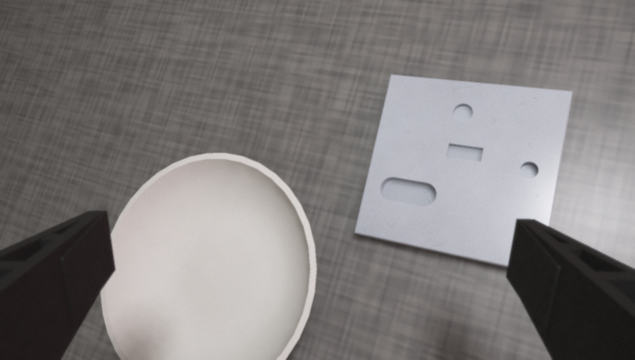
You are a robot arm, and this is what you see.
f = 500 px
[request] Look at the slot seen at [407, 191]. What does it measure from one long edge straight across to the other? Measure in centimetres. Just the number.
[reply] 1.1
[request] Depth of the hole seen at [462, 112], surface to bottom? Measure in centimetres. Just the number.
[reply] 0.3
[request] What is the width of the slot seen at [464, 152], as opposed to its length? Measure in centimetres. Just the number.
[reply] 0.6
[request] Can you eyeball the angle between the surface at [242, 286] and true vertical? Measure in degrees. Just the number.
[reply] 90
